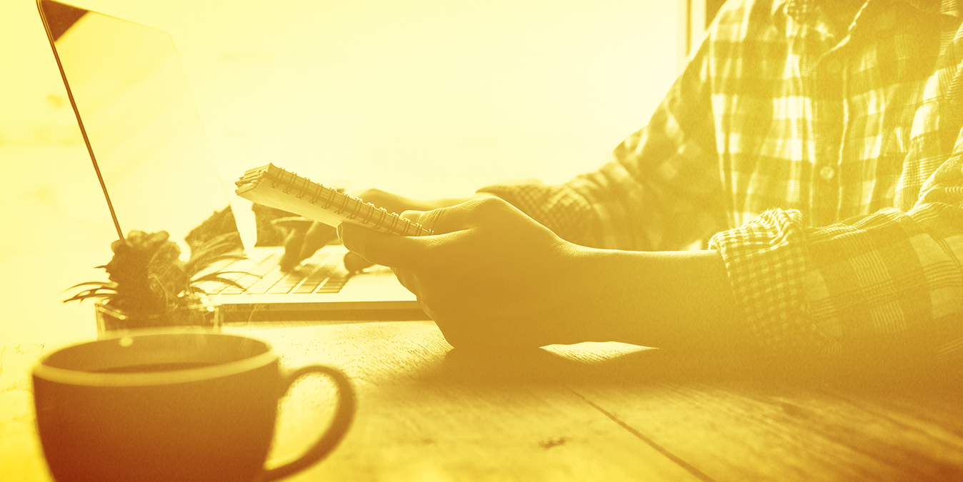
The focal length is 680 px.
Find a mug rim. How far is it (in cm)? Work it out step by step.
Pixel: (151, 375)
Edges: (32, 371), (276, 358)
Size in the image = √((276 - 32)² + (371 - 358)²) = 244 px
Real size ≈ 8.4 cm
Depth = focal length × real size / size in the image = 680 × 8.4 / 244 = 23.4 cm
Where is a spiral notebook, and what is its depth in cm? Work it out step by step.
Pixel: (320, 202)
Edges: (238, 179), (431, 233)
Size in the image = √((431 - 238)² + (233 - 179)²) = 200 px
Real size ≈ 12.4 cm
Depth = focal length × real size / size in the image = 680 × 12.4 / 200 = 42.2 cm
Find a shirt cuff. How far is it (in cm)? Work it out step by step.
Pixel: (774, 283)
Edges: (750, 221), (799, 352)
Size in the image = √((799 - 750)² + (352 - 221)²) = 140 px
Real size ≈ 9.4 cm
Depth = focal length × real size / size in the image = 680 × 9.4 / 140 = 45.7 cm
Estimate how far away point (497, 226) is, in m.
0.47
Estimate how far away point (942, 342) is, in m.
0.45
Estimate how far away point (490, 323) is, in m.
0.47
